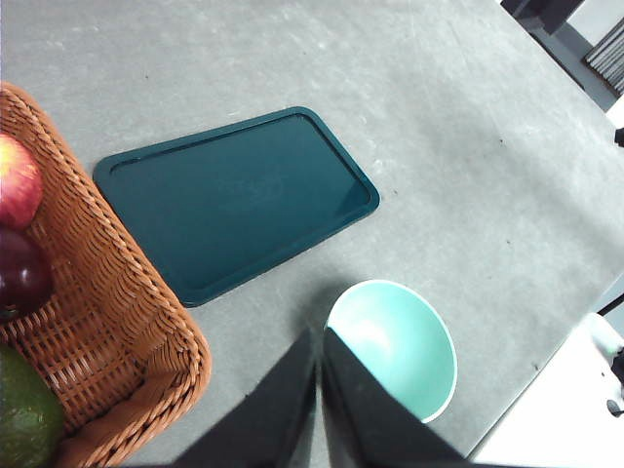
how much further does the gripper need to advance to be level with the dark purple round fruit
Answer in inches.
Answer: Estimated 6.0 inches.
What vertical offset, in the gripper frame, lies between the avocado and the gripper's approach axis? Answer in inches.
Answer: Estimate: 4.4 inches down.
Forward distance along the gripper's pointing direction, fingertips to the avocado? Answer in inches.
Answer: 3.9 inches ahead.
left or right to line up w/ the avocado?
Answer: left
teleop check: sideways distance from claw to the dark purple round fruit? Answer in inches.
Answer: 7.4 inches left, more or less.
